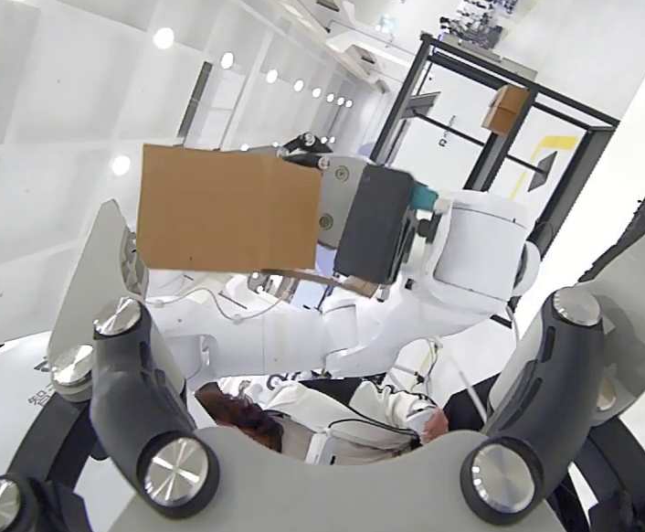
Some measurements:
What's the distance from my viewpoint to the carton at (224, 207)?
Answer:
0.3 meters
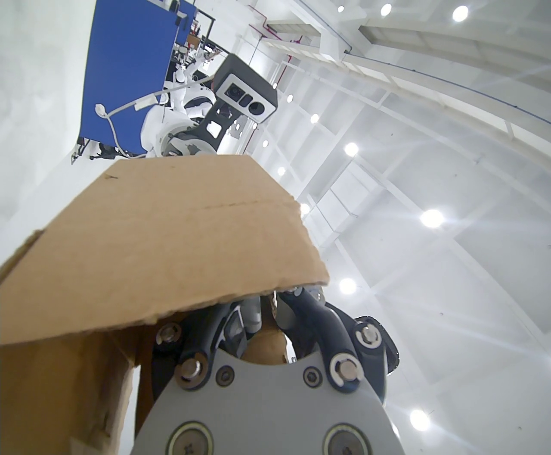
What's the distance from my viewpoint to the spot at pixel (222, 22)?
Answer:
7.1 meters
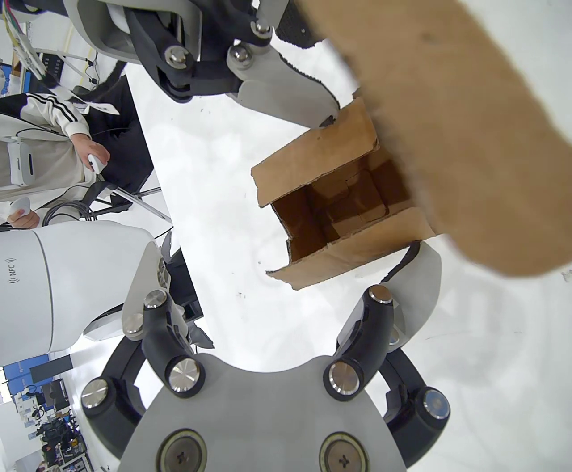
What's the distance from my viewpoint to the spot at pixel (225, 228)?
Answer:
0.3 meters
